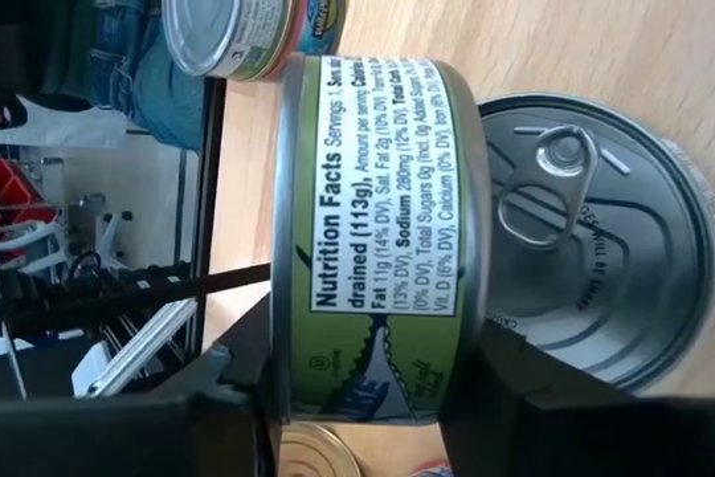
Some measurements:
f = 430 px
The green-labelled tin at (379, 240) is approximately 3.7 centimetres in width.
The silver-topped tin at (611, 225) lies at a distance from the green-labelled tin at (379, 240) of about 10.3 centimetres.
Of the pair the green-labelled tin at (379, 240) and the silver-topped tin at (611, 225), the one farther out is the silver-topped tin.
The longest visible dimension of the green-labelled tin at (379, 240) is 7.2 centimetres.
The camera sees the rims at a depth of 7.7 centimetres.
